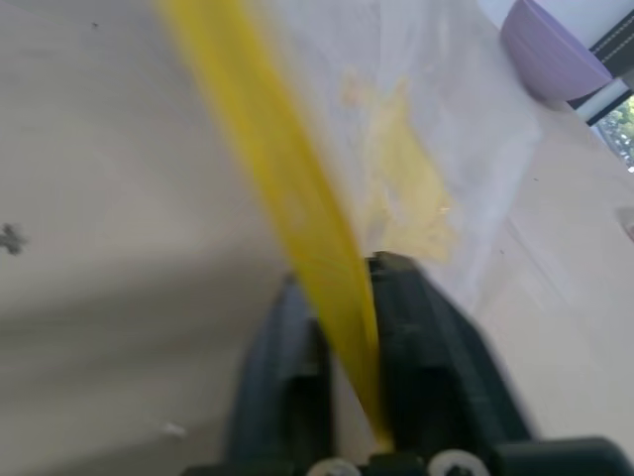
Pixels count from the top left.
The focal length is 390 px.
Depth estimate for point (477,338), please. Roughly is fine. 66 millimetres
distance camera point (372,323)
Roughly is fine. 68 millimetres
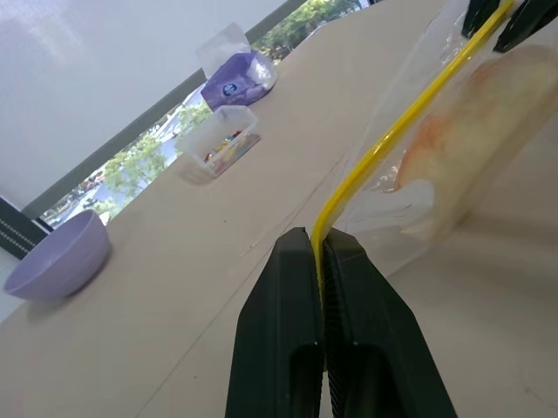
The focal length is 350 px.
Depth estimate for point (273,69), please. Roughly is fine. 517 millimetres
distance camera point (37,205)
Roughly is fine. 655 millimetres
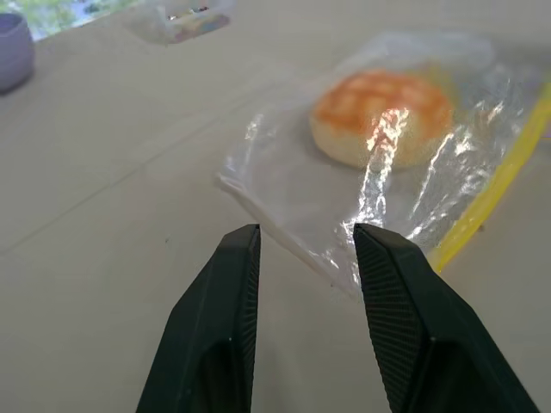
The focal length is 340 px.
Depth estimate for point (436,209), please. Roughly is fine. 181 millimetres
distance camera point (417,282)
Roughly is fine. 67 millimetres
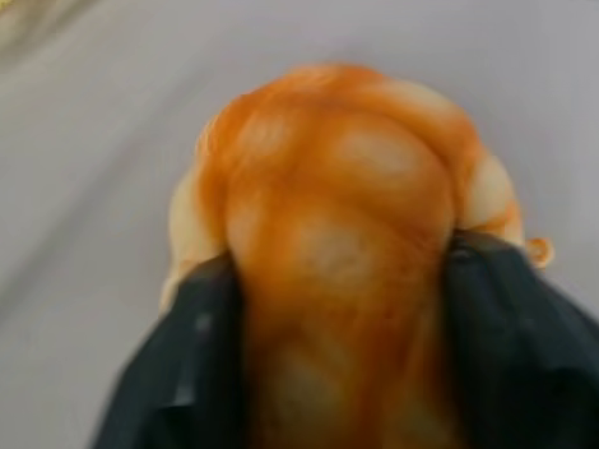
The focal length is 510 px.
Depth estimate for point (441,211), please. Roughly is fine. 82 millimetres
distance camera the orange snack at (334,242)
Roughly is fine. 77 millimetres
